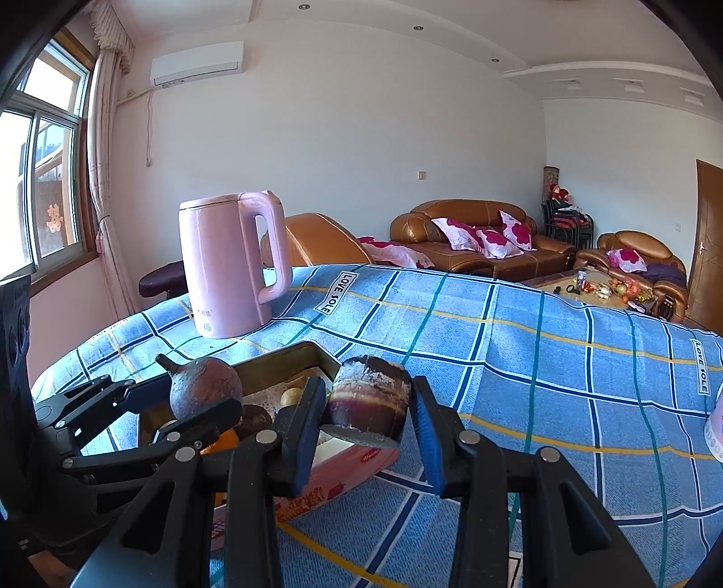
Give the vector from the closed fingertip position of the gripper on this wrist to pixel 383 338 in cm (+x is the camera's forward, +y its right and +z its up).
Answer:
(23.4, 2.4, 0.2)

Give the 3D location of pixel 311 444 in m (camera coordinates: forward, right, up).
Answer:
(0.085, -0.018, -0.045)

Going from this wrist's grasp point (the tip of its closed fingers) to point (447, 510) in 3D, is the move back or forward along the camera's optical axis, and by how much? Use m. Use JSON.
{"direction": "forward", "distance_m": 0.021}

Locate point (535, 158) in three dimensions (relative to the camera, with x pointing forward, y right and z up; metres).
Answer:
(3.060, 2.519, 2.255)

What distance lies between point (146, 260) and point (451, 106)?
3.343m

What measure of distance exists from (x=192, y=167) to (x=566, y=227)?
13.541ft

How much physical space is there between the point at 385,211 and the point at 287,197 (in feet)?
3.023

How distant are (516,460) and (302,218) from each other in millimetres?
1399

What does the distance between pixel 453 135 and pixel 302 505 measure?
10.677 feet

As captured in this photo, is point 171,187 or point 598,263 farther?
point 598,263

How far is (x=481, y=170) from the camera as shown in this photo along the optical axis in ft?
9.089

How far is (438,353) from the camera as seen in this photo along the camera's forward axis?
0.317 metres

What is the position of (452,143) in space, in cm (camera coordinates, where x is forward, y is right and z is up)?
(250.7, 95.2, 182.7)

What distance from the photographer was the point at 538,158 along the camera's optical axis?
3.081 m

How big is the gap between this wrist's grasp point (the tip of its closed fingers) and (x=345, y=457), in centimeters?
6.7

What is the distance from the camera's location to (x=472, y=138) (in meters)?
2.576

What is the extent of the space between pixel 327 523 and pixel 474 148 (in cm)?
346.1

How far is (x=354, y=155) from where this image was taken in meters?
2.182

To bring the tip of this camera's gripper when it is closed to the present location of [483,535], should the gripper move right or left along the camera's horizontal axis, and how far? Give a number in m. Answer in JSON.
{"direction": "right", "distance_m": 0.024}

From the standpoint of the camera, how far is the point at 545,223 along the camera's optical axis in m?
3.137

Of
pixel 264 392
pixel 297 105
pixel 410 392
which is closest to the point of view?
pixel 410 392

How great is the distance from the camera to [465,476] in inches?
2.45

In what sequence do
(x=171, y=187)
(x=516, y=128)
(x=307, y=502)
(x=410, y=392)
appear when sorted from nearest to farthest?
(x=410, y=392)
(x=307, y=502)
(x=171, y=187)
(x=516, y=128)

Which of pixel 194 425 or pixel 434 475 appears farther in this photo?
pixel 194 425

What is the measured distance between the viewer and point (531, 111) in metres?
2.760

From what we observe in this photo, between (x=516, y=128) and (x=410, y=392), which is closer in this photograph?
(x=410, y=392)

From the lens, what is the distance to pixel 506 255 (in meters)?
2.222
